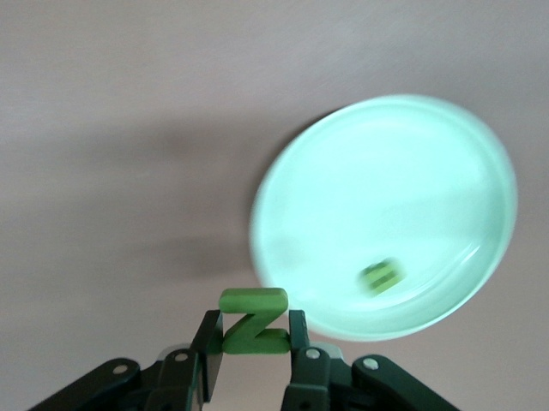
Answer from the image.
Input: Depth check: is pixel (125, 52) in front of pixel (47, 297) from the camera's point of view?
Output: yes
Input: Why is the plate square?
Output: The plate isn't square; it is round.
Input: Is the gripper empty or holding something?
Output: The gripper is holding a letter-shaped piece between its fingers.
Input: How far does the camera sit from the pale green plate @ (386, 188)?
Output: about 26.6 cm
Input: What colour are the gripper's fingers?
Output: The gripper's fingers are black.
